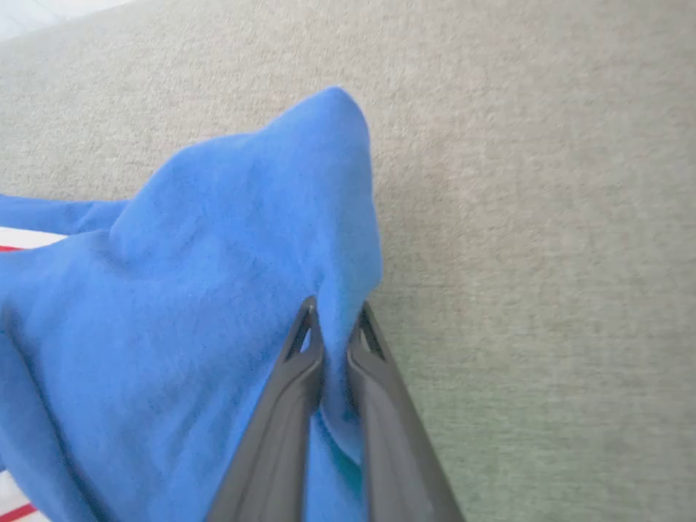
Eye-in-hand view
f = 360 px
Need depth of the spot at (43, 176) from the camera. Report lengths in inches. about 8.3 in
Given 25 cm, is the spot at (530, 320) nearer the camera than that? yes
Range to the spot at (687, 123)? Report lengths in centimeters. about 14.9 cm
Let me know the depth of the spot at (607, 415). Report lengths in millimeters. about 115 mm
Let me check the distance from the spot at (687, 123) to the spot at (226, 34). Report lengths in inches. about 10.0 in
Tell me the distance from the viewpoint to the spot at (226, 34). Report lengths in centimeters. about 24.0 cm
